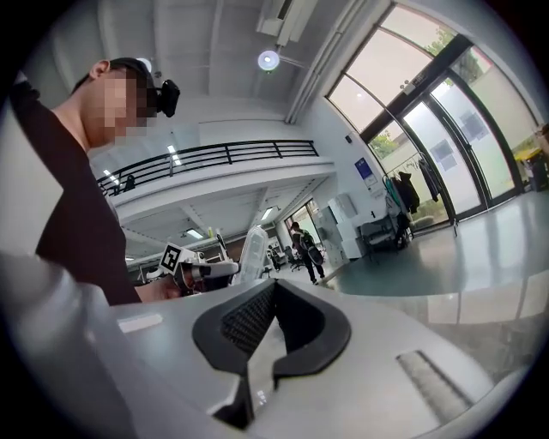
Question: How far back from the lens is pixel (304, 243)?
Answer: Looks like 2.94 m.

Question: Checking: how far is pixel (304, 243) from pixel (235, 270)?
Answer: Approximately 2.83 m.

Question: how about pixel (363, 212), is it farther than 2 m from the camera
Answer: Yes

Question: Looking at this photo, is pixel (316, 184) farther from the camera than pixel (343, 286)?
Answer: Yes

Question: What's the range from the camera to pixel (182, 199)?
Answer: Estimated at 1.92 m.

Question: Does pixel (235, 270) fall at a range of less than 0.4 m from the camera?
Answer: Yes

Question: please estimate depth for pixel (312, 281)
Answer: The depth is 2.92 m.

